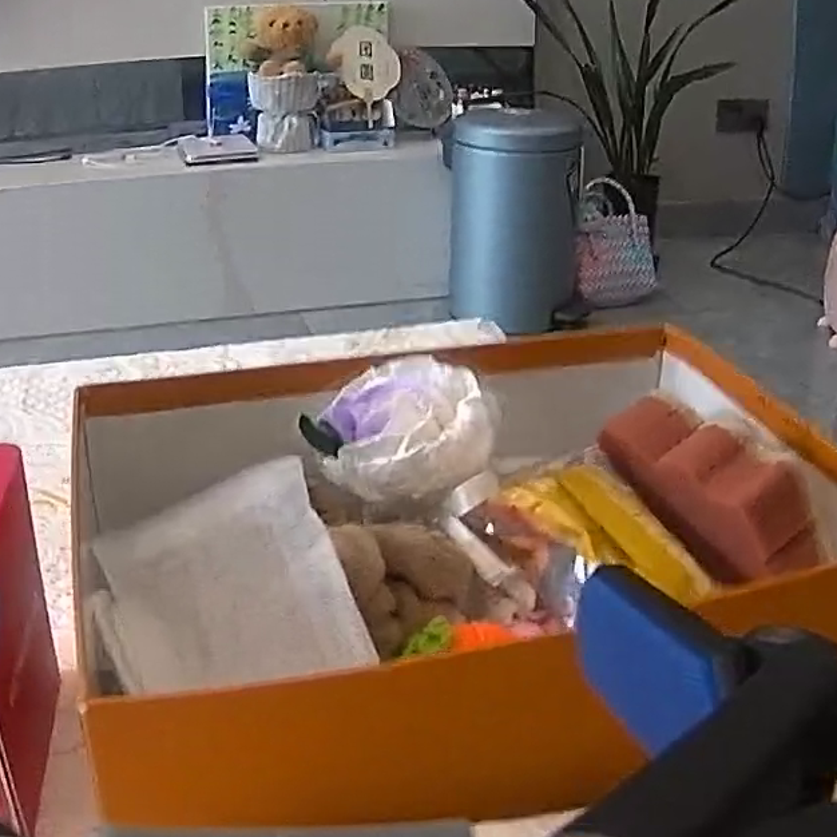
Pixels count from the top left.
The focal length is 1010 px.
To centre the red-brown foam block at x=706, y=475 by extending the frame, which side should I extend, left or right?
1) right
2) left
1)

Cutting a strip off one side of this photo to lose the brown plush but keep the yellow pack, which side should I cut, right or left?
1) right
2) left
2)

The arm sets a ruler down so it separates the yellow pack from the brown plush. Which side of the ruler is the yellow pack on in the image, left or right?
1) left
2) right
2)

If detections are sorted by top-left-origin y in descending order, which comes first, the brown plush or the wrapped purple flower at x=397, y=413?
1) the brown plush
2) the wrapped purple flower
1)

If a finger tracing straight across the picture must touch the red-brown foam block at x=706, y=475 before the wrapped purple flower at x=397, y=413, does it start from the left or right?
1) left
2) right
2)

